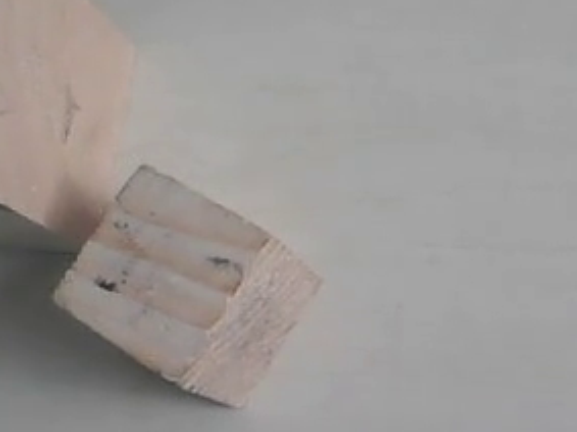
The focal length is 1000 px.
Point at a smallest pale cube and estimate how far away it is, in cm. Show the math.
Pixel: (182, 282)
Edges: (98, 231), (279, 344)
Apparent size = sqrt((279 - 98)^2 + (344 - 231)^2) = 213 px
True size: about 6.6 cm
Distance = focal length * true size / apparent size = 1000 * 6.6 / 213 = 31.0 cm
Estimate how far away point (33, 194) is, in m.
0.317
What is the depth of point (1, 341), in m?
0.354
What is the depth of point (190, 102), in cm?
36.1
